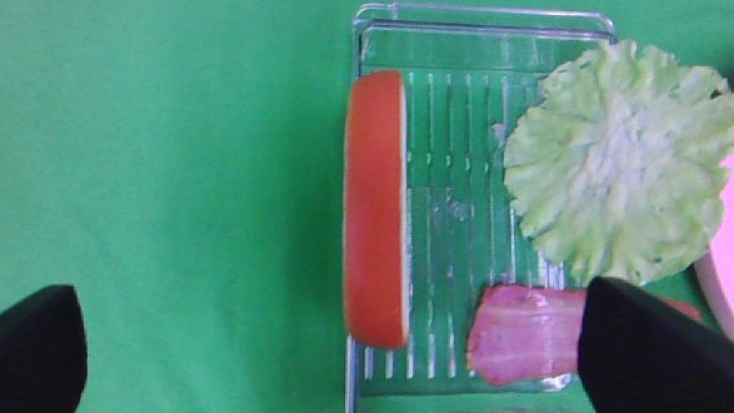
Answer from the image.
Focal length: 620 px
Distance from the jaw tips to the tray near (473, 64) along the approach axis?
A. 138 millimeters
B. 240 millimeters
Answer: B
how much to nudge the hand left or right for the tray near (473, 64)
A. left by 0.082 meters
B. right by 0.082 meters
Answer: B
